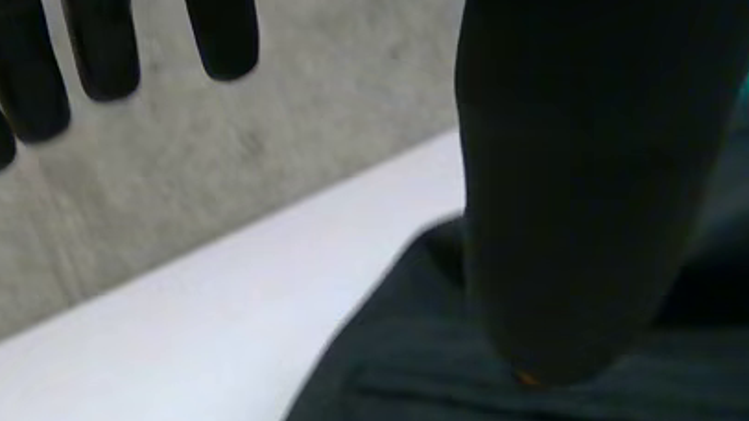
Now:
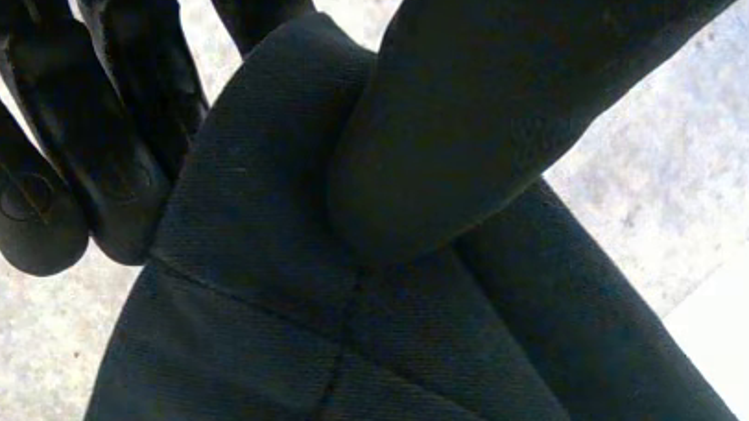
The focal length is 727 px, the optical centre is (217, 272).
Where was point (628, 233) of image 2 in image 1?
[390, 64]
